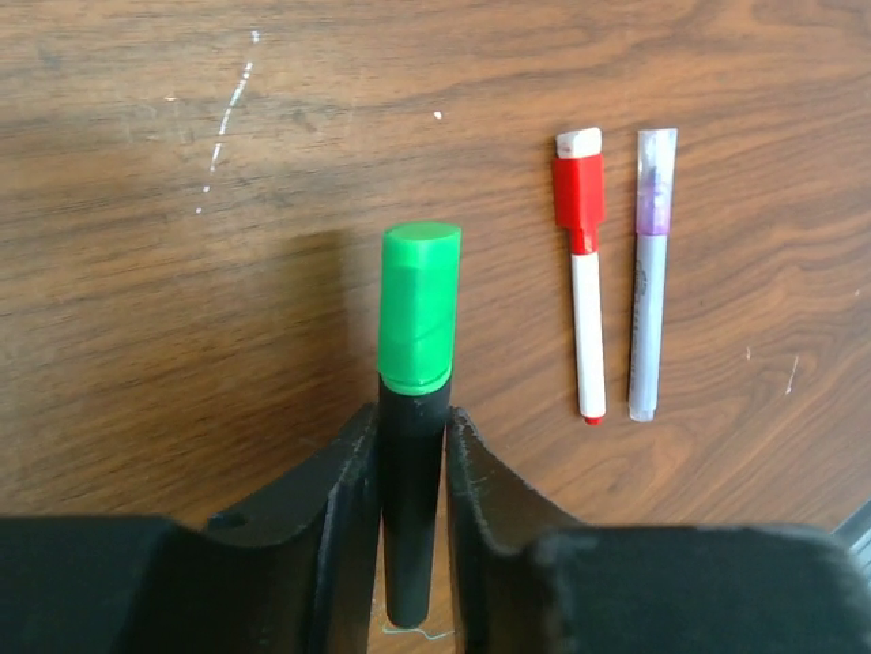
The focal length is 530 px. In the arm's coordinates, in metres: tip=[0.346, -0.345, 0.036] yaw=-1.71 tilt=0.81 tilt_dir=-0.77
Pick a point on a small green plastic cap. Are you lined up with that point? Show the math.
Small green plastic cap: at (422, 251)
Going straight down, the gripper lands at: (382, 397)
Error right in the image ≈ -0.015 m (as if seen from straight overhead; perspective puts the point's pixel right of the landing spot)
Error up in the image ≈ 0.049 m
Image right, in the arm's axes = (cos(yaw), sin(yaw)) = (cos(-1.71), sin(-1.71)) = (-0.139, -0.990)
Image up, in the arm's axes = (-sin(yaw), cos(yaw)) = (0.990, -0.139)
Move = error right × image right + error up × image up = -0.015 × (-0.139, -0.990) + 0.049 × (0.990, -0.139) = (0.051, 0.008) m
New position = tip + move = (0.346, -0.345) + (0.051, 0.008) = (0.397, -0.337) m
Distance to move = √(0.051² + 0.008²) = 0.052 m
Lined up (within 0.02 m)? 0.052 ≥ 0.02, so no
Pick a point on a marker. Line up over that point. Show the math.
Marker: at (579, 170)
Going straight down, the gripper lands at: (382, 397)
Error right in the image ≈ 0.066 m
Error up in the image ≈ 0.071 m
Image right, in the arm's axes = (cos(yaw), sin(yaw)) = (cos(-1.71), sin(-1.71)) = (-0.139, -0.990)
Image up, in the arm's axes = (-sin(yaw), cos(yaw)) = (0.990, -0.139)
Move = error right × image right + error up × image up = 0.066 × (-0.139, -0.990) + 0.071 × (0.990, -0.139) = (0.061, -0.075) m
New position = tip + move = (0.346, -0.345) + (0.061, -0.075) = (0.407, -0.420) m
Distance to move = √(0.061² + (-0.075)²) = 0.097 m
Lined up already (within 0.02 m)? 0.097 ≥ 0.02, so no
